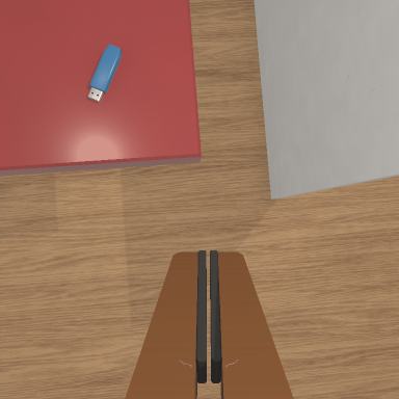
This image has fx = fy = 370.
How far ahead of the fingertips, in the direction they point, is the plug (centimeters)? Approximately 17.9 cm.
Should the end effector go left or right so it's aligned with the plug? Left.
